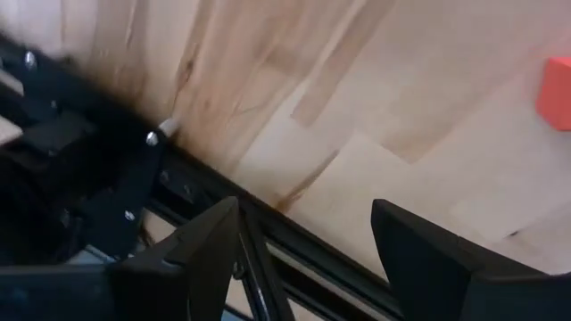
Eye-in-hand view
[INFO] the red block distance from fingertips: 140 mm
